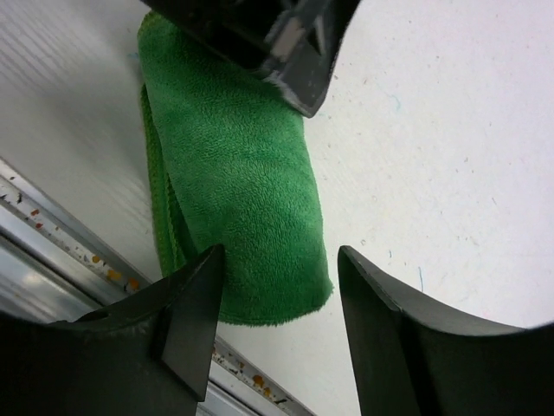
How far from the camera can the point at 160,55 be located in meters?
0.147

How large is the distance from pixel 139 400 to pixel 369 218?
215mm

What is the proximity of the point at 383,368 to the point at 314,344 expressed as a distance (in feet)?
0.500

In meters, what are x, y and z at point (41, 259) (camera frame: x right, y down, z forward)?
(-0.109, 0.021, 0.150)

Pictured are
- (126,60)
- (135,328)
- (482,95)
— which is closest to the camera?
(135,328)

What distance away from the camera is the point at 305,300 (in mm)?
147

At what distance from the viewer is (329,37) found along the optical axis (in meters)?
0.132

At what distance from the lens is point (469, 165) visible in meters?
0.334

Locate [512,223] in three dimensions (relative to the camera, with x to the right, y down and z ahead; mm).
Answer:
(252, 11, 372)

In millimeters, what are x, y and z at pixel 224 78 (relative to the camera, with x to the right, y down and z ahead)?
(-25, -57, 144)

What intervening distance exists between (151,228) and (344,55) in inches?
7.32

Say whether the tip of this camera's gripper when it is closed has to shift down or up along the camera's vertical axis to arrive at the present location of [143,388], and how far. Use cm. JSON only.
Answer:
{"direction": "down", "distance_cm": 1.7}

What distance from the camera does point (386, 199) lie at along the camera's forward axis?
10.61 inches

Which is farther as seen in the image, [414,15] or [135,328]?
[414,15]

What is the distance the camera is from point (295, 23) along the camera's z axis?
3.41 inches

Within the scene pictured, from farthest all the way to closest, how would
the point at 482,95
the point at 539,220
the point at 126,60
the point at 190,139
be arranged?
the point at 539,220, the point at 482,95, the point at 126,60, the point at 190,139

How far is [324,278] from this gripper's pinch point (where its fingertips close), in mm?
24

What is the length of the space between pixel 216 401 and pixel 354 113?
0.212 meters

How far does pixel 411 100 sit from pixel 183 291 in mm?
270

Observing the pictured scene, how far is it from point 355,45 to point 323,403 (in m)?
0.261

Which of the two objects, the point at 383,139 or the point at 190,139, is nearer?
the point at 190,139

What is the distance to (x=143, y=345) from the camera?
0.065 metres

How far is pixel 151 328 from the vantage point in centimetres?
6.9

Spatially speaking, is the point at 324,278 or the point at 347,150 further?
the point at 347,150

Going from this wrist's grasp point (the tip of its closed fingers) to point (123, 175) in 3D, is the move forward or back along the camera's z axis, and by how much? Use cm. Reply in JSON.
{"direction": "forward", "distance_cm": 2.2}

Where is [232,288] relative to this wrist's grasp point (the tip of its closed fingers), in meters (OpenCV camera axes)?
(-0.021, 0.014, -0.004)

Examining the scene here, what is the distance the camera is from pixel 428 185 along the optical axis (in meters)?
0.298
